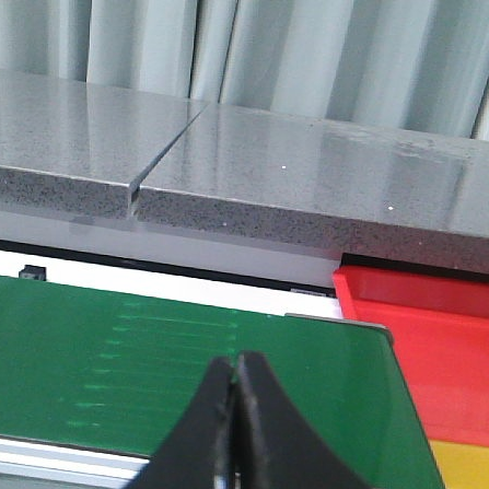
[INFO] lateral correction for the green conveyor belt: Left
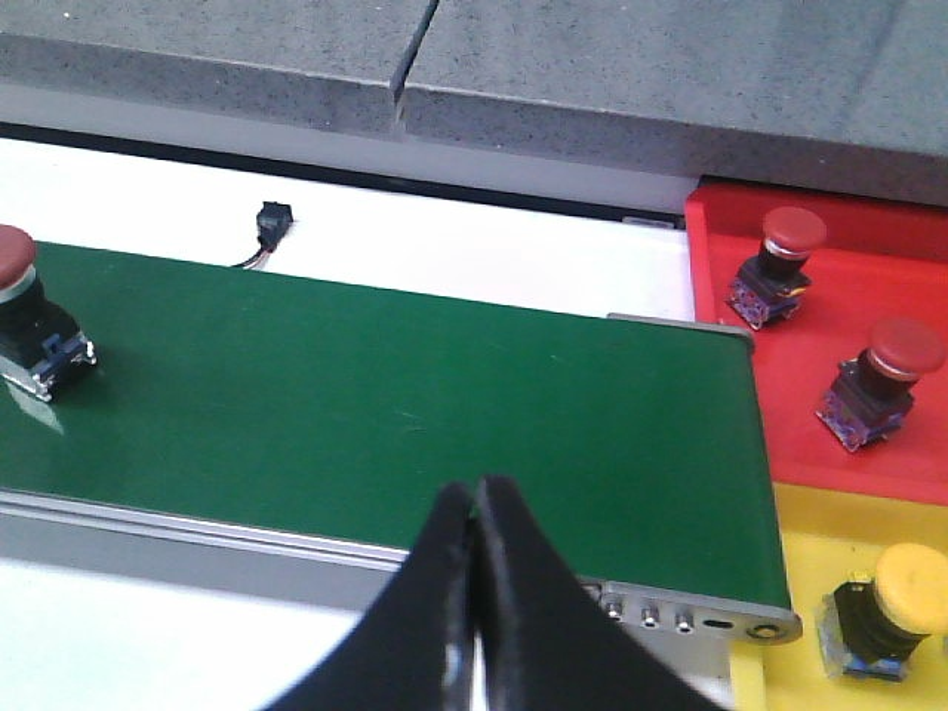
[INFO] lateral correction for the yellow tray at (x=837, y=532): Right
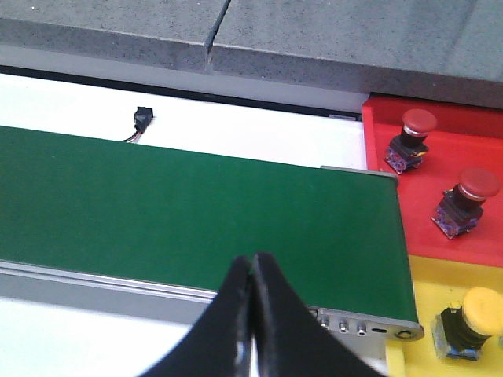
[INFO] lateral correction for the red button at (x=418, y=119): Right
